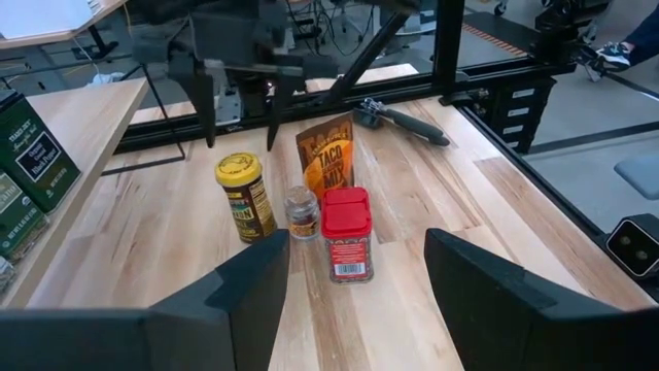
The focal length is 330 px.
In this image, the yellow-capped jar near (239, 176) sits on the gripper's left.
Given the red paprika tin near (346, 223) and the small jar near (301, 202), the closer one to the gripper is the red paprika tin.
For the fingertips to be even with the yellow-capped jar near (239, 176), the arm must advance twenty-three centimetres.
